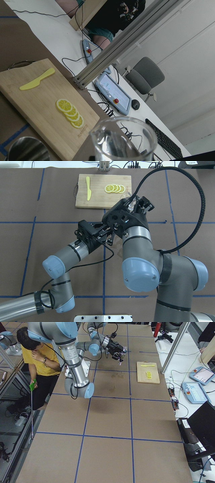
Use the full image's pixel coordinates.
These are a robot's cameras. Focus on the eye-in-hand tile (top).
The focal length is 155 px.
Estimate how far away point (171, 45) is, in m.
2.305
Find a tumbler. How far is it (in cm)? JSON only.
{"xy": [122, 141], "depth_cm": 12.9}
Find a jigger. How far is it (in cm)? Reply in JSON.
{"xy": [26, 149], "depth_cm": 18.3}
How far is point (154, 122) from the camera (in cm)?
130.1
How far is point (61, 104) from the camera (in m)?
0.534
